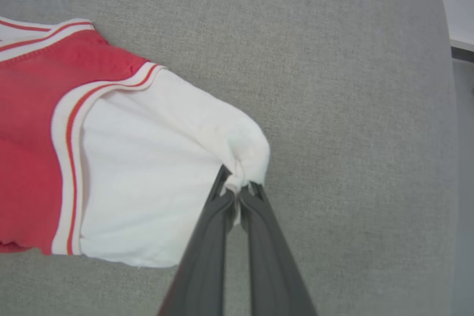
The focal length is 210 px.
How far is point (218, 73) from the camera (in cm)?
18.0
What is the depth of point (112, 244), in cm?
14.8
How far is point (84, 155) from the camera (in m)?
0.15
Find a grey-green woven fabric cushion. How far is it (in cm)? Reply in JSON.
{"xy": [332, 67], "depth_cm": 19.0}
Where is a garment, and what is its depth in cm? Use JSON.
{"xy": [98, 141], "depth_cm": 15.1}
